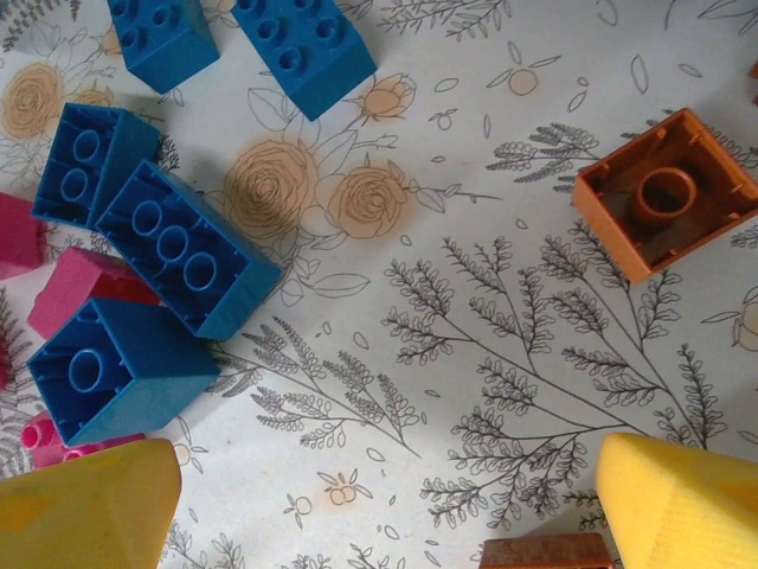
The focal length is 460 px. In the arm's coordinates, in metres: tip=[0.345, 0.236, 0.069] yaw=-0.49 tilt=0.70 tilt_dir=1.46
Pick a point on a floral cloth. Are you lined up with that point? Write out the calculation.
Floral cloth: pixel (411, 408)
Where the gripper would land if it went straight down: (438, 432)
Gap right in the image: about -0.008 m
Gap up in the image: about 0.007 m
Image right, in the arm's axes = (cos(yaw), sin(yaw)) = (cos(-0.49), sin(-0.49)) = (0.882, -0.471)
Image up, in the arm's axes = (-sin(yaw), cos(yaw)) = (0.471, 0.882)
Move = gap right * image right + gap up * image up = -0.008 * (0.882, -0.471) + 0.007 * (0.471, 0.882) = (-0.004, 0.010) m
Target = tip + move = (0.345, 0.236) + (-0.004, 0.010) = (0.341, 0.246) m
Distance to move = sqrt((-0.004)^2 + 0.010^2) = 0.011 m
Lined up (within 0.02 m)? 0.011 < 0.02, so yes
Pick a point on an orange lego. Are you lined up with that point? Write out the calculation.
Orange lego: pixel (669, 190)
Where the gripper would land if it went straight down: (438, 432)
Gap right in the image: about 0.068 m
Gap up in the image: about 0.064 m
Image right, in the arm's axes = (cos(yaw), sin(yaw)) = (cos(-0.49), sin(-0.49)) = (0.882, -0.471)
Image up, in the arm's axes = (-sin(yaw), cos(yaw)) = (0.471, 0.882)
Move = gap right * image right + gap up * image up = 0.068 * (0.882, -0.471) + 0.064 * (0.471, 0.882) = (0.090, 0.024) m
Target = tip + move = (0.345, 0.236) + (0.090, 0.024) = (0.435, 0.260) m
Distance to move = sqrt(0.090^2 + 0.024^2) = 0.093 m
Lined up (within 0.02 m)? 0.093 >= 0.02, so no
